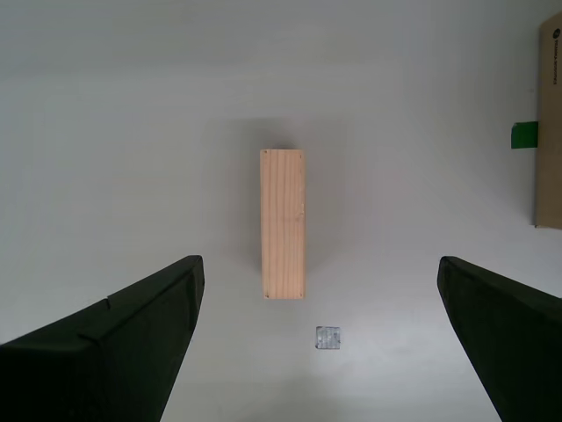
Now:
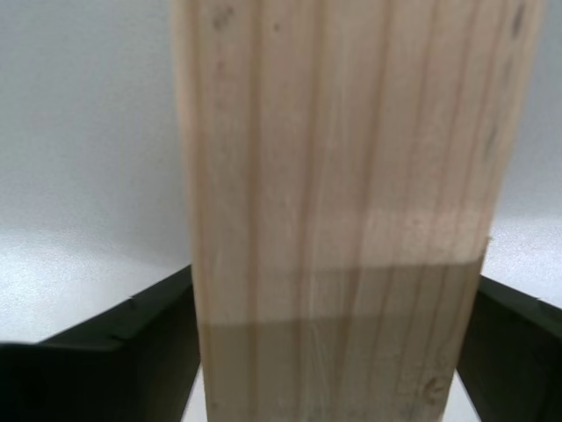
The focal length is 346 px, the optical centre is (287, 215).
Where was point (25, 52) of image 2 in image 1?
[201, 156]
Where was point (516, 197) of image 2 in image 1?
[348, 194]
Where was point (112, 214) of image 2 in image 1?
[219, 204]
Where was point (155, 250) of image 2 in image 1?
[232, 216]
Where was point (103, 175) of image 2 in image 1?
[218, 191]
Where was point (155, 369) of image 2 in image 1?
on the gripper
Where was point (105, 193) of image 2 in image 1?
[218, 197]
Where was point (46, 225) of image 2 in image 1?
[197, 208]
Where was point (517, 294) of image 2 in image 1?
on the gripper
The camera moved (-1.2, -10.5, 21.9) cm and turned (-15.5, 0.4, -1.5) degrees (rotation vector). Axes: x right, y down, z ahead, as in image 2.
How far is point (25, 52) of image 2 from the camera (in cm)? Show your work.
Same point in image 1: (201, 156)
Lens distortion: small
With the camera's turn undone = (201, 156) rotated by (15.5, -0.4, 1.5) degrees = (194, 50)
Parallax in x = 194 - 25 = 169 px
Pixels from centre = 194 - 287 = -93 px
Depth = (focal length * move right - pixels from centre * move ahead) / parallax = (346 * (-1.2) - (-93) * 21.9) / 169 = (-415.2 - (-2036.7)) / 169 = 1621.5 / 169 = 9.6 cm
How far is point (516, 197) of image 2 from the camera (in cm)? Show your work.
Same point in image 1: (348, 194)
Lens distortion: small
With the camera's turn undone = (348, 194) rotated by (15.5, -0.4, 1.5) degrees = (351, 98)
Parallax in x = 351 - 516 = -165 px
Pixels from centre = 351 - 287 = 64 px
Depth = (focal length * move right - pixels from centre * move ahead) / parallax = (346 * (-1.2) - 64 * 21.9) / (-165) = (-415.2 - 1401.6) / (-165) = -1816.8 / (-165) = 11.0 cm
